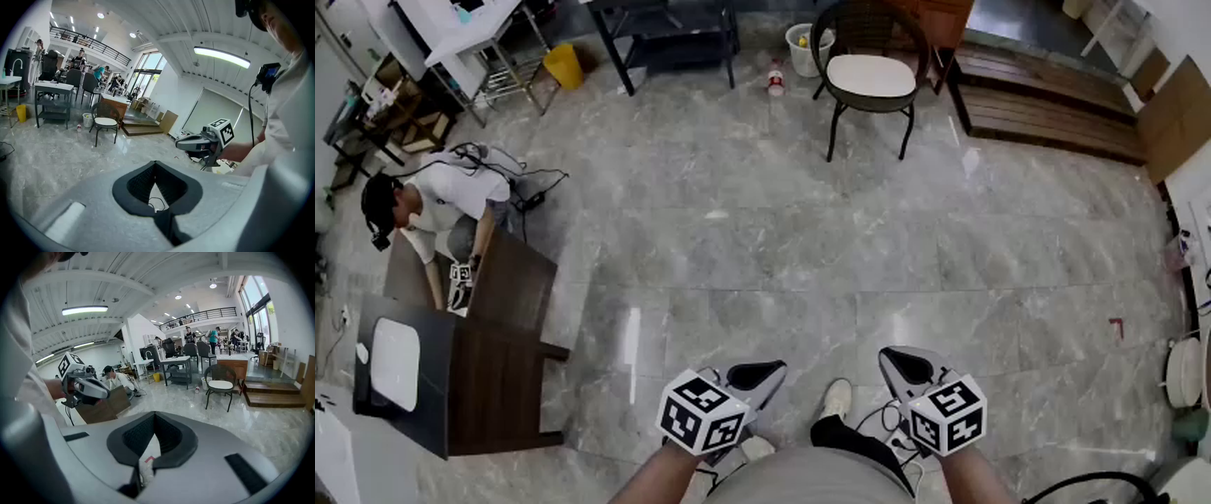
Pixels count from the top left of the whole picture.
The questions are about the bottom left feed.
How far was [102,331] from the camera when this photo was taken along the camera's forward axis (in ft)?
10.290

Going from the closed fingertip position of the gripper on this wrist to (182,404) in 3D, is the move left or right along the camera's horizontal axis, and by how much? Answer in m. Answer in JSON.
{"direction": "right", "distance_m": 0.518}

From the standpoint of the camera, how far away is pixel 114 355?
4939mm

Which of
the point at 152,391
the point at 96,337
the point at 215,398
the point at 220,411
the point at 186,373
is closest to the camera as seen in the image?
the point at 220,411

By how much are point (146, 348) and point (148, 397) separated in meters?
2.044

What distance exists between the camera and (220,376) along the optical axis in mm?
1126

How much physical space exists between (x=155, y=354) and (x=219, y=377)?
2473mm

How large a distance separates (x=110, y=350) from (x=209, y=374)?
19.323ft

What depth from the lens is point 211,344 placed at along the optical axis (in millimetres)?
2965

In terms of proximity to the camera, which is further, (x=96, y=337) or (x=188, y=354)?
(x=96, y=337)

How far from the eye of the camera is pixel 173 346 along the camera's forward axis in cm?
277.3

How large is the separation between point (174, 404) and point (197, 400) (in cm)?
47.7

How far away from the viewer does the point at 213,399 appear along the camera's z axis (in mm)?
1251

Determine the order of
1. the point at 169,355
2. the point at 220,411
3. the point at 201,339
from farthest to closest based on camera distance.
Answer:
the point at 201,339, the point at 169,355, the point at 220,411

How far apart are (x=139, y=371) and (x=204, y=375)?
2.608m

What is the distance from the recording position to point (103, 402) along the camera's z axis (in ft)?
3.290

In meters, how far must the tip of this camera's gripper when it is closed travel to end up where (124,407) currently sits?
1.406

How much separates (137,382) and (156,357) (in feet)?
4.369

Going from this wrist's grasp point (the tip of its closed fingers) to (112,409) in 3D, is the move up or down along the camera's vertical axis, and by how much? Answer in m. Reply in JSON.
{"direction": "down", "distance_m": 0.513}

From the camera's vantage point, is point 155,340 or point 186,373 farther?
point 155,340

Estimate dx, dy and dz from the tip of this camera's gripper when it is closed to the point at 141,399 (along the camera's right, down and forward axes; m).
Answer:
(-0.404, 0.548, 1.754)

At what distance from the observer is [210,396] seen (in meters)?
1.362

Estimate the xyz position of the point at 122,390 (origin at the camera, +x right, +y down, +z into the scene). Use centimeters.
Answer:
(-59.5, 25.0, 122.5)

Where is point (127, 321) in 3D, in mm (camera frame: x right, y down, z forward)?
(-1150, -2176, 2501)

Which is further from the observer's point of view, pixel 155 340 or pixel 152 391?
pixel 155 340

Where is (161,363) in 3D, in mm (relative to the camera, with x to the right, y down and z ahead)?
(131, -335, 2008)

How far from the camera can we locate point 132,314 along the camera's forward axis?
7.392 feet
